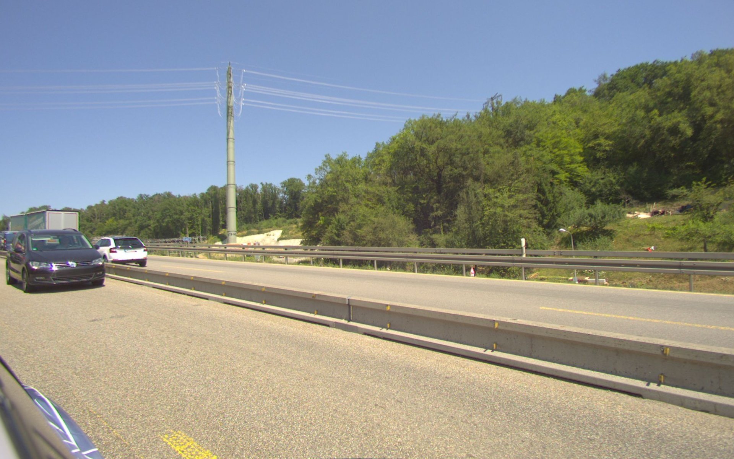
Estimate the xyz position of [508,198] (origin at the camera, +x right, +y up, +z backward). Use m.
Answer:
(18.55, 3.69, -48.20)

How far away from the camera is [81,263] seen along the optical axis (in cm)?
1136

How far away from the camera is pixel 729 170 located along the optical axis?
50.6 metres

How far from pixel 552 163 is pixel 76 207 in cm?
6259

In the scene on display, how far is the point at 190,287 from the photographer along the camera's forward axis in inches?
370

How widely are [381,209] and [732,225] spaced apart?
1641 inches

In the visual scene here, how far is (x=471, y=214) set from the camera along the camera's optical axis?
49719mm

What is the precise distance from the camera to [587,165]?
64.5 m

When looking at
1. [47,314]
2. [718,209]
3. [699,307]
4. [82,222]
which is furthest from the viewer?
[718,209]

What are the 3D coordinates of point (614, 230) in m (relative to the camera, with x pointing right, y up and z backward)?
(33.26, -0.27, -50.02)

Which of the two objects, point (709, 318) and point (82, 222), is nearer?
point (709, 318)

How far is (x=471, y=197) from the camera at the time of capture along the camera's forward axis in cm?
5074

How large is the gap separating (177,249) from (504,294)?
2466 cm

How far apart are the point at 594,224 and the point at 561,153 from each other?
1526cm

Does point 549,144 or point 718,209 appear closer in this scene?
point 718,209

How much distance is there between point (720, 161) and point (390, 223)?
4468 centimetres

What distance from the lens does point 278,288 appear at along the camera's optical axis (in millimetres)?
10607

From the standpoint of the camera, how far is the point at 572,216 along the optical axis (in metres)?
50.3

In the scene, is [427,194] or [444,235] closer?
[444,235]

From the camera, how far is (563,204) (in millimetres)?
50742

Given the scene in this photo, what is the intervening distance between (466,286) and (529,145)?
58.6 metres

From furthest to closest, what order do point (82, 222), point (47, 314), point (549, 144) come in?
point (549, 144), point (82, 222), point (47, 314)

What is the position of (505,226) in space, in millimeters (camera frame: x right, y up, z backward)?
(17821, 236, -47074)
